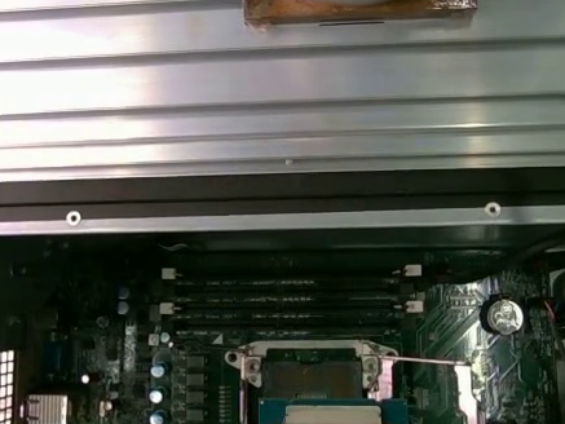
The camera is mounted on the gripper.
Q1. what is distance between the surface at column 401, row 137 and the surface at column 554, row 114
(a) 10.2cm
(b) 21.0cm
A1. a

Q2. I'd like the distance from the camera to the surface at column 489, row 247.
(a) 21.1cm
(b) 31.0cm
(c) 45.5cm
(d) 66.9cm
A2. b

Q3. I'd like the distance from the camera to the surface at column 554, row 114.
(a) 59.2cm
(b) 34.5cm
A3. b

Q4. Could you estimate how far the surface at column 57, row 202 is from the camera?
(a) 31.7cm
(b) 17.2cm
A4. b

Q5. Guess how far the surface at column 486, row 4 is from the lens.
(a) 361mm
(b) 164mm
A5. a

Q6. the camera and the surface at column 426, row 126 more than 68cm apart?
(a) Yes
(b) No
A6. b

